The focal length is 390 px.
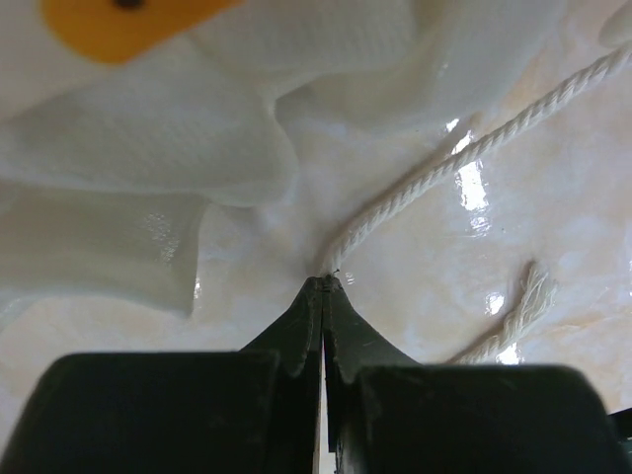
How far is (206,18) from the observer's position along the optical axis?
12.2 cm

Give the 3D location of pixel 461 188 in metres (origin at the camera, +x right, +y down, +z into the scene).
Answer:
(0.053, -0.019, 0.146)

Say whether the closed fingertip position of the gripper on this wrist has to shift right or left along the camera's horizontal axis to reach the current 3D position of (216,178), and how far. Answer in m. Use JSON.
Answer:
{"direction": "left", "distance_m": 0.038}

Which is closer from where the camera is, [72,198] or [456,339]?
[72,198]

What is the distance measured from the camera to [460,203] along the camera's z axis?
14.8 centimetres

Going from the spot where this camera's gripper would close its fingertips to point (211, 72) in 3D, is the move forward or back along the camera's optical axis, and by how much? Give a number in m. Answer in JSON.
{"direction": "back", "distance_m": 0.022}

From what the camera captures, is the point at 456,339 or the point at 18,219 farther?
the point at 456,339

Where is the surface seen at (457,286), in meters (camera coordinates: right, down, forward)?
(0.057, 0.021, 0.161)

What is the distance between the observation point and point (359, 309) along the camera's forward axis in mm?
162

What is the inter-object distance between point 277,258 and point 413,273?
0.055m

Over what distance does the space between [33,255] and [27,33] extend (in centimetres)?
7.4

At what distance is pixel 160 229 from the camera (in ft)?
0.468

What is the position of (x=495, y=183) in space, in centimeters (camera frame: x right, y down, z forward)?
(6.6, -2.1, 14.6)

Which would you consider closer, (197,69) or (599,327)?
(197,69)

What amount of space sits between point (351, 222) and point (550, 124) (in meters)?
0.081

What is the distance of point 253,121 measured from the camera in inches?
5.14

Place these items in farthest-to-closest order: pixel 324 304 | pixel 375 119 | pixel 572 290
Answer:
pixel 572 290, pixel 375 119, pixel 324 304

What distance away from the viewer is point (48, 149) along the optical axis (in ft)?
0.432

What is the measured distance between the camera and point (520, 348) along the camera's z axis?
176mm

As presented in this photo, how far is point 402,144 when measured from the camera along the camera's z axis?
0.138m

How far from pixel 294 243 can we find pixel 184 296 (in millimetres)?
49

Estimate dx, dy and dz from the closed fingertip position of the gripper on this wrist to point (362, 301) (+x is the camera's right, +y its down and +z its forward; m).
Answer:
(0.016, 0.007, 0.011)

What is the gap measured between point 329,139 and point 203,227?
0.056 meters

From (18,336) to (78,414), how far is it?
16.2 centimetres

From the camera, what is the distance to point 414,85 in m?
0.131

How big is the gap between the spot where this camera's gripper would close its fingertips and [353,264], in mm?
15

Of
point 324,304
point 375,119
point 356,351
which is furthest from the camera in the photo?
point 375,119
